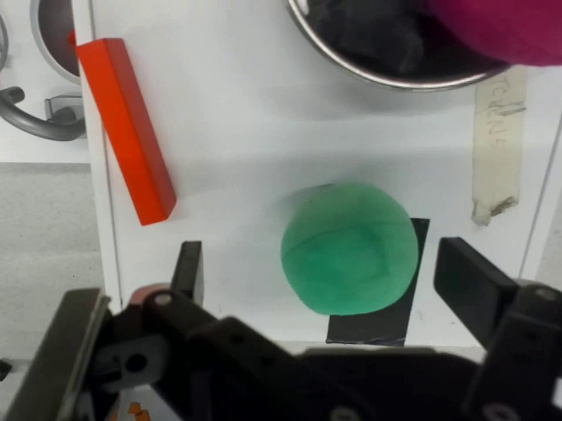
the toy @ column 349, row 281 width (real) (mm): 65
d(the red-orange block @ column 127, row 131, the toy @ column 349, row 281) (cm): 12.4
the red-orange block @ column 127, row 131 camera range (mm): 202
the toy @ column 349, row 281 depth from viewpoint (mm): 193
